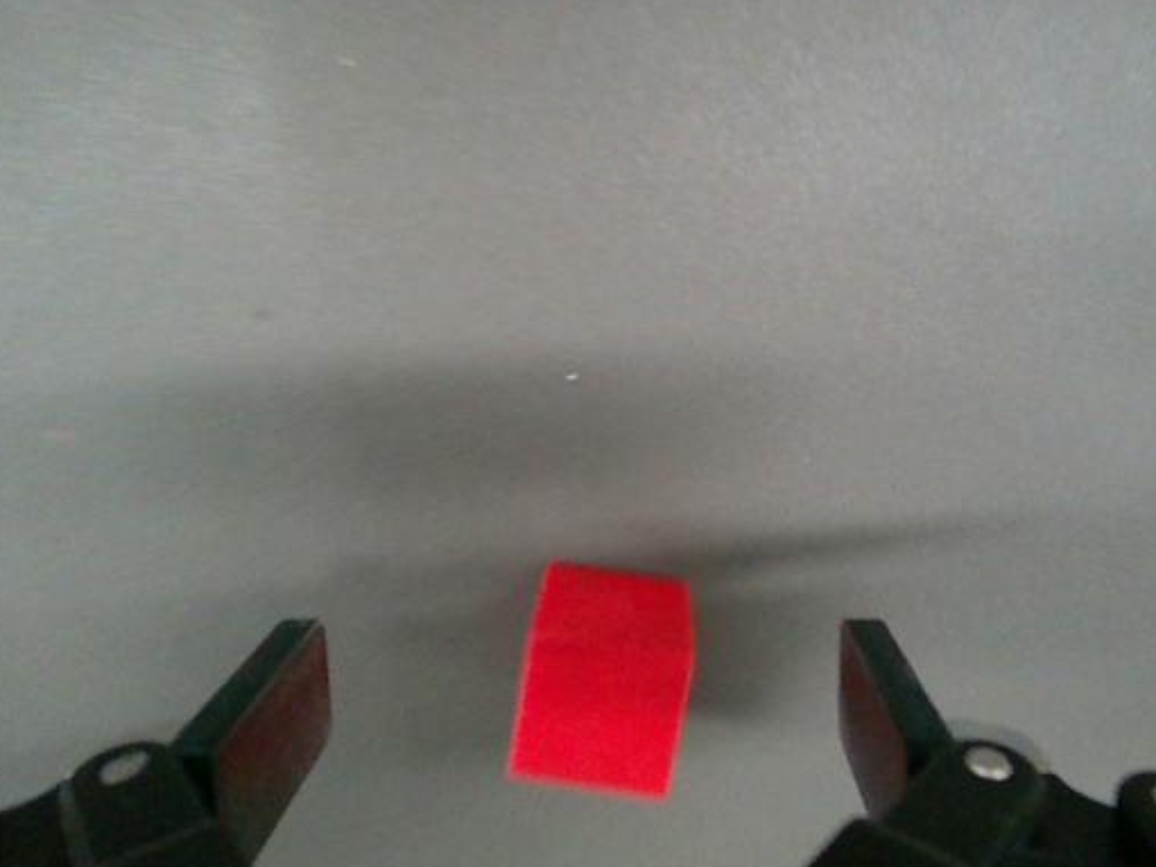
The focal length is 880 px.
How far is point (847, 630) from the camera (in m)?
0.14
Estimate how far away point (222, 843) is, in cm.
8.5
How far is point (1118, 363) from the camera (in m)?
0.20
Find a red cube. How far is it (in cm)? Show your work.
Location: (609, 644)
Edges: (589, 786), (624, 574)
Size in the image = sqrt((624 - 589)^2 + (786 - 574)^2) = 215 px
Real size: about 4.6 cm
Distance from the camera = focal length * real size / size in the image = 880 * 4.6 / 215 = 18.8 cm
